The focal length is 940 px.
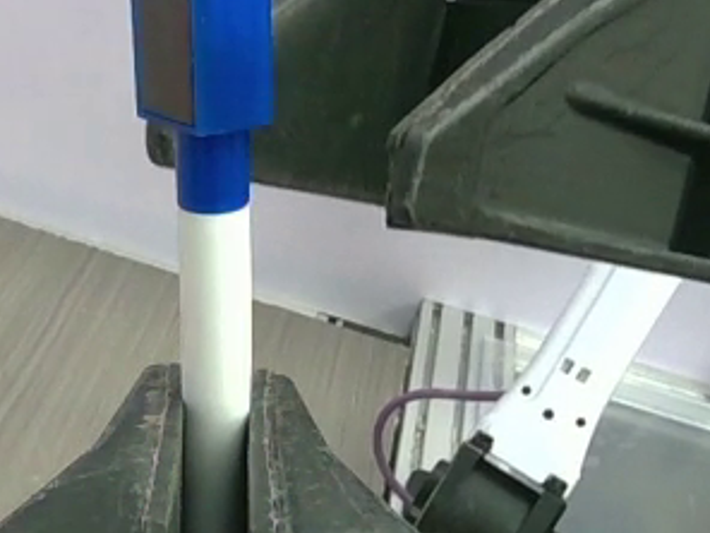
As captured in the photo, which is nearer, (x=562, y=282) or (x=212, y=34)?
(x=212, y=34)

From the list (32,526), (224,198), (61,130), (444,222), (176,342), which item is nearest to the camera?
(32,526)

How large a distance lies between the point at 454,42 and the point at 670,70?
0.06 metres

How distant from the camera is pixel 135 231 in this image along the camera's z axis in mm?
899

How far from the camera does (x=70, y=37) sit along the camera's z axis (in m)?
0.79

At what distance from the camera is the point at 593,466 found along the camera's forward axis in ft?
2.62

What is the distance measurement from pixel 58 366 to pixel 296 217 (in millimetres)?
263

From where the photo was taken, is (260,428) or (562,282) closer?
(260,428)

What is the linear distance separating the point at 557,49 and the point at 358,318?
777 mm

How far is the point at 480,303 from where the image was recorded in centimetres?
90.4

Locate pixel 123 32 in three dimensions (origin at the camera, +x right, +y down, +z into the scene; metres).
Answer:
(-0.196, -0.198, 0.781)

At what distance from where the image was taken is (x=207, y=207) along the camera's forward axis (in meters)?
0.11

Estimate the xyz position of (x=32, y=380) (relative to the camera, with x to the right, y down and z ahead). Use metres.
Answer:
(-0.249, 0.088, 0.702)

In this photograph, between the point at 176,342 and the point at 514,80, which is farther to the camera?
the point at 176,342

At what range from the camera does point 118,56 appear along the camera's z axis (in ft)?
2.60

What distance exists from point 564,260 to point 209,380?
0.77m

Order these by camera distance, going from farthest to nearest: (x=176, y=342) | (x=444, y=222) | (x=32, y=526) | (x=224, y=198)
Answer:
(x=176, y=342) → (x=444, y=222) → (x=224, y=198) → (x=32, y=526)

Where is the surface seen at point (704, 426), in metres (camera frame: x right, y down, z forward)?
(0.304, 0.141, 0.874)

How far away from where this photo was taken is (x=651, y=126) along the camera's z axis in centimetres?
16.1

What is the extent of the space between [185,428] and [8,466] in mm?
573

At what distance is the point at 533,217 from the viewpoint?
14.6 cm

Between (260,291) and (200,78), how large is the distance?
824 mm

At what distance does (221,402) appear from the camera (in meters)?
0.12
